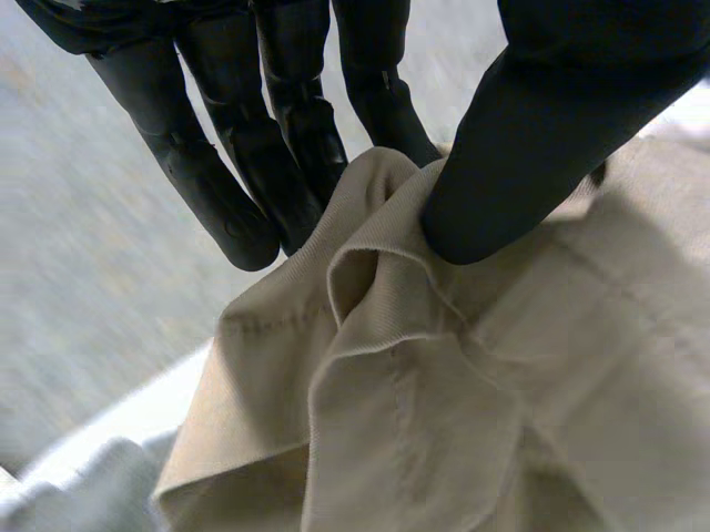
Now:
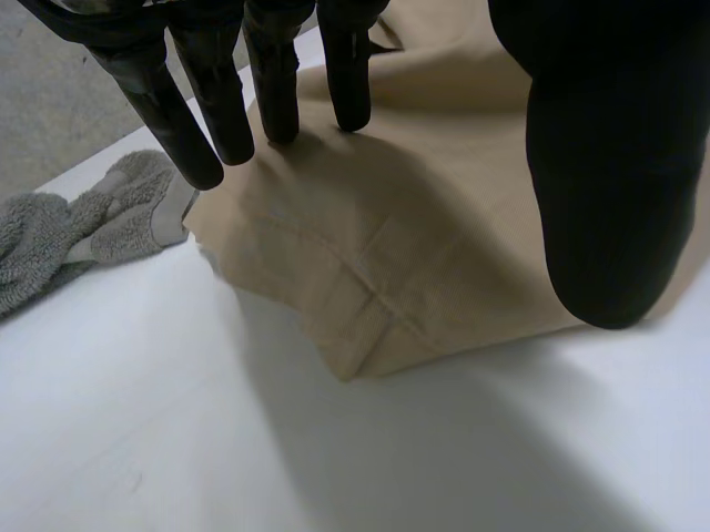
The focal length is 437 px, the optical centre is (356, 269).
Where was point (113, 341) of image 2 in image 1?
out of view
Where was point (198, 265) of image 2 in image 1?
out of view
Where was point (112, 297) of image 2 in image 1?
out of view
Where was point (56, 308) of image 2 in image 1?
out of view
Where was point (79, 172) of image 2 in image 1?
[187, 372]
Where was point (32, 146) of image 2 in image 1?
[149, 347]
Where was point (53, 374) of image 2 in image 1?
out of view
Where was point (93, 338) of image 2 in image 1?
out of view
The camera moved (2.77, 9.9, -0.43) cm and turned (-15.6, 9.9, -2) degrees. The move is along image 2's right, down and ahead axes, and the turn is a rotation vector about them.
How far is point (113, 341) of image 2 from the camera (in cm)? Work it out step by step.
Same point in image 1: out of view, so can't triangulate
Depth by eye ≈ 24.0 cm
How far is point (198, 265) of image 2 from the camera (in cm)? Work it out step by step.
Same point in image 1: out of view, so can't triangulate
Depth by eye ≈ 26.4 cm
